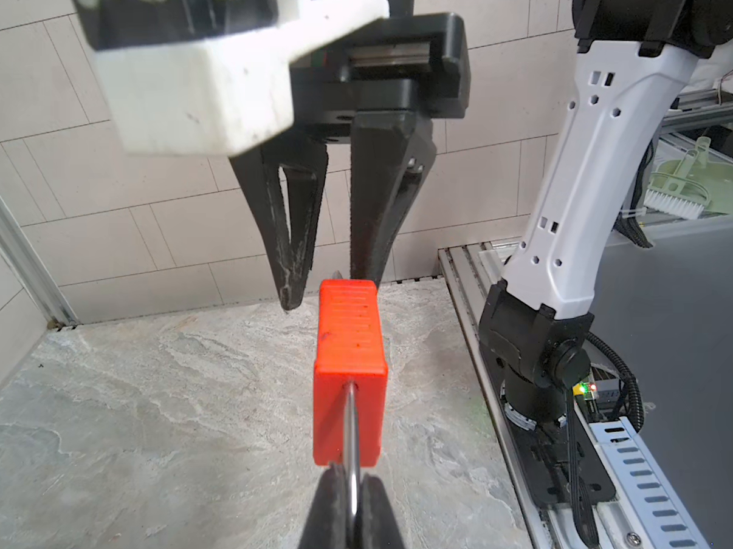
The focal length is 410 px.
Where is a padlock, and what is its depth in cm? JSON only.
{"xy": [350, 372], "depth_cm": 11.5}
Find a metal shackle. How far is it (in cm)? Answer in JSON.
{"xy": [351, 436], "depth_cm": 10.3}
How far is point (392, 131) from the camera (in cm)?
13.9
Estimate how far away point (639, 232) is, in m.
0.636
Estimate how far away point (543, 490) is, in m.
0.374
